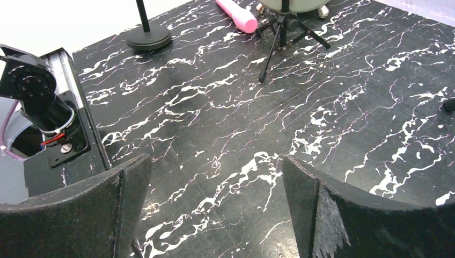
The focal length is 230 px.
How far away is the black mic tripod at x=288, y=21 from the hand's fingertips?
~36.7 cm

